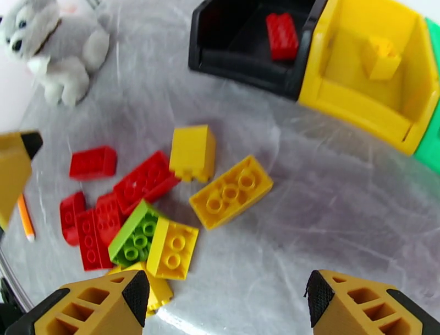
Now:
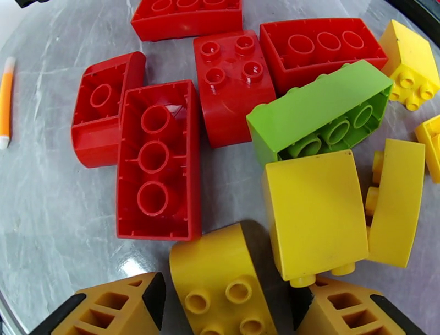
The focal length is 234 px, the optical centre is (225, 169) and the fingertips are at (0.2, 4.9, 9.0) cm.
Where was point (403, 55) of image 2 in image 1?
[171, 162]
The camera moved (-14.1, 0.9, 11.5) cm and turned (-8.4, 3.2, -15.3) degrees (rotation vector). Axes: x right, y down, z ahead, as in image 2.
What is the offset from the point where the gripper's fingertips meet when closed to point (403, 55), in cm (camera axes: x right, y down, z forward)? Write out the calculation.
Same point in image 1: (171, 162)
Lens distortion: too large to triangulate
Depth by eye ~ 7.8 cm
Right of the camera ~ 9.1 cm
Down from the camera ~ -5.7 cm
Offset = (right, down, depth) - fingertips = (9.1, -5.7, 7.8) - (0.2, 4.9, 9.0) = (8.9, -10.6, -1.2) cm
Between the fingers? no
